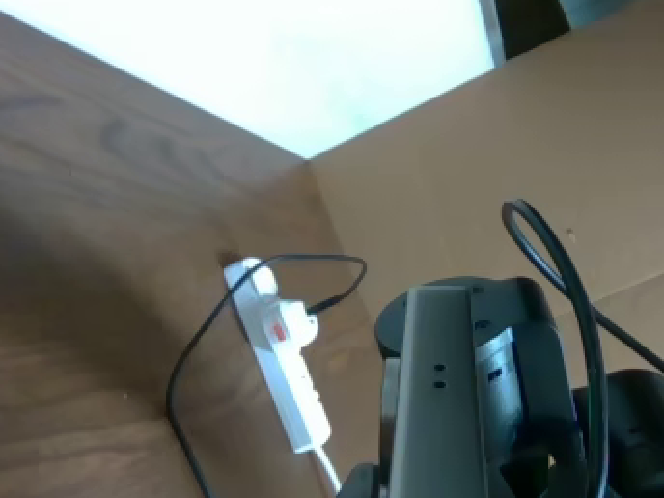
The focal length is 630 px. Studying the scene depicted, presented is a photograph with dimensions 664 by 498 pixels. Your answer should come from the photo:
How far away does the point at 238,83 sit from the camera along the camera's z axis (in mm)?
785

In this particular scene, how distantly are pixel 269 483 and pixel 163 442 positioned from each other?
0.141m

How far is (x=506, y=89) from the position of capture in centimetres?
100.7

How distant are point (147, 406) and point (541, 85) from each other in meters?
0.787

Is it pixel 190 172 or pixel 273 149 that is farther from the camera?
pixel 273 149

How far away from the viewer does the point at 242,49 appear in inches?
28.07

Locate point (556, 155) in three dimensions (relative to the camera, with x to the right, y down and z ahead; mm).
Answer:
(362, -152, 973)

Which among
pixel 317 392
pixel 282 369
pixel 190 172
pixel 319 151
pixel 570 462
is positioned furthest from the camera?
pixel 319 151

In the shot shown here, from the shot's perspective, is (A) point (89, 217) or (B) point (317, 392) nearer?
(A) point (89, 217)

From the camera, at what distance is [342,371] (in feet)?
2.824

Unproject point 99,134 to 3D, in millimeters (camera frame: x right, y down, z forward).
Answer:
(-194, -97, 582)

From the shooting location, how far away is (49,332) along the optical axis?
1.412 ft

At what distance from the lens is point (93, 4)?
1.863 feet

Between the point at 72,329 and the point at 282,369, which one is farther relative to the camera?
the point at 282,369

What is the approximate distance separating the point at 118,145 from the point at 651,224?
0.754 m

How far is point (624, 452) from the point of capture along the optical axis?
240 millimetres

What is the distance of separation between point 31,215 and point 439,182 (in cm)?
69.5

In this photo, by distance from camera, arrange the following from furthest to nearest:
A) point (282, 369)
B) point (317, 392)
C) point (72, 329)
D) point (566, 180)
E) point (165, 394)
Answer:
point (566, 180) > point (317, 392) > point (282, 369) > point (165, 394) > point (72, 329)

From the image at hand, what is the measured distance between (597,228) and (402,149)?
349 mm

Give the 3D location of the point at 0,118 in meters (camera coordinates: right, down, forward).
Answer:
(-0.223, -0.089, 0.481)

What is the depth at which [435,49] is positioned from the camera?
88.2 cm

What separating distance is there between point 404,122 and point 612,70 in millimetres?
349

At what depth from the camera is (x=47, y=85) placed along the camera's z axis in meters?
0.545
